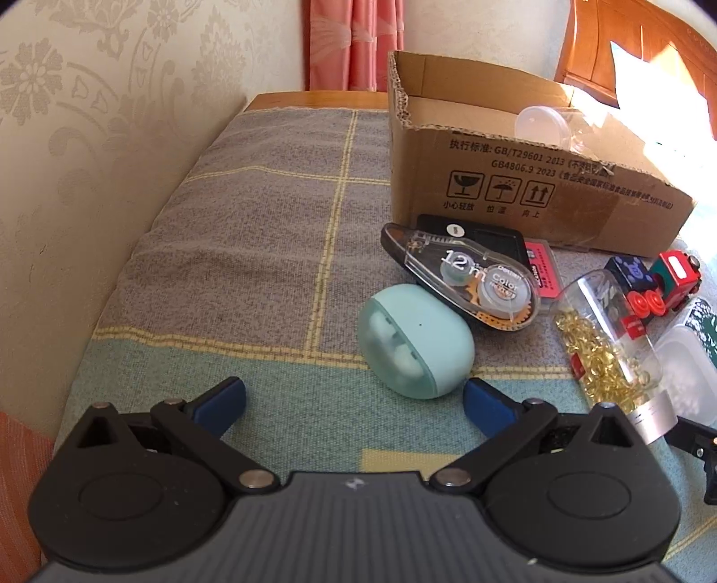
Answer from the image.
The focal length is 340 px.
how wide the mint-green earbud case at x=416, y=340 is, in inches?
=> Something like 2.2 inches.
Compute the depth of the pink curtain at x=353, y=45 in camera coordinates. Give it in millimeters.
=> Close to 639 millimeters.
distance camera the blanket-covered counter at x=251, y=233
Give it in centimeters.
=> The camera is 20.7 centimeters from the blanket-covered counter at x=251, y=233.
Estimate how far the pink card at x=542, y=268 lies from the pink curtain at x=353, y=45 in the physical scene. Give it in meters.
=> Close to 0.762 meters.
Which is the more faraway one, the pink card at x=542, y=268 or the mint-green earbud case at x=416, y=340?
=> The pink card sits farther back.
